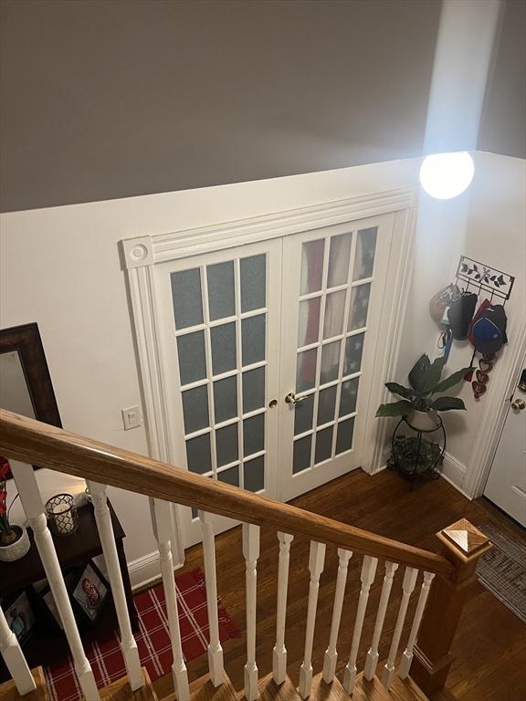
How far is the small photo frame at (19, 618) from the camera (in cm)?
248.2
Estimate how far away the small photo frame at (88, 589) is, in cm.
259.2
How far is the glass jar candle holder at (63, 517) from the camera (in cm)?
234.0
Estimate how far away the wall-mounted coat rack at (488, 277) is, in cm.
320.8
